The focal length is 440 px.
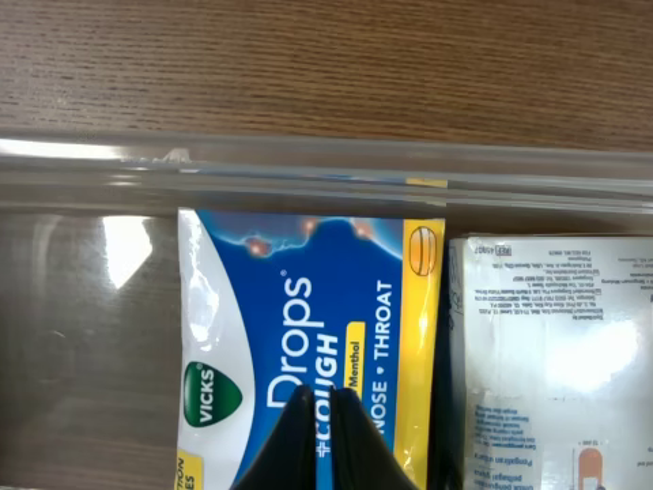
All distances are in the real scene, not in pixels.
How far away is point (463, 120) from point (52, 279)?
0.17 metres

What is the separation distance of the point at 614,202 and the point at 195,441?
17.0 centimetres

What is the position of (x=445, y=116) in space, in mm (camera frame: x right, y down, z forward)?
(45, -49, 167)

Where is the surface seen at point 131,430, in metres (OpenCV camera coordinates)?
(-0.076, 0.073, 0.173)

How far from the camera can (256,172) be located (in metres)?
0.17

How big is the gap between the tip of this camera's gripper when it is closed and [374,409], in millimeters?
40

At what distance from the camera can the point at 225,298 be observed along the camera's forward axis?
0.13 metres

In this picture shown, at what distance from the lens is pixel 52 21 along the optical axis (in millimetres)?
172

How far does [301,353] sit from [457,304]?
0.157 feet

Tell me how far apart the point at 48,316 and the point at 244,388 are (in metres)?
0.10

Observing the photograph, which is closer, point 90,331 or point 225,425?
point 225,425

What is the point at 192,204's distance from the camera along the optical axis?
171 millimetres

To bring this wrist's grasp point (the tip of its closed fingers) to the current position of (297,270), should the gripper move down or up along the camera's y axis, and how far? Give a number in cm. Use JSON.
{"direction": "up", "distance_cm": 2.7}

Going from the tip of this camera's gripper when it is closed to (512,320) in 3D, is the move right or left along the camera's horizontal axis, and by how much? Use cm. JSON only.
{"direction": "right", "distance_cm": 5.2}

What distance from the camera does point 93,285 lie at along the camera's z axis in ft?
0.56

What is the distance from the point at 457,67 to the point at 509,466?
0.14 metres

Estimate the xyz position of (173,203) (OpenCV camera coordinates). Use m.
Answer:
(-0.059, -0.016, 0.171)

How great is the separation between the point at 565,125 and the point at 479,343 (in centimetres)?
9.6

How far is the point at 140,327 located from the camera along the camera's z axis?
0.17m

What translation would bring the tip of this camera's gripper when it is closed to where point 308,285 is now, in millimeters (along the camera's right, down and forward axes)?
(-7, -23, 36)

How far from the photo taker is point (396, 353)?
13.0 cm

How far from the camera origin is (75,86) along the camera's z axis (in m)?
0.17

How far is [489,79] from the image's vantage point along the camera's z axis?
0.17m

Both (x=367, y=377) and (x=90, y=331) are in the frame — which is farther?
(x=90, y=331)

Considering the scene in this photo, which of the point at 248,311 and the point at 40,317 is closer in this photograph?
the point at 248,311
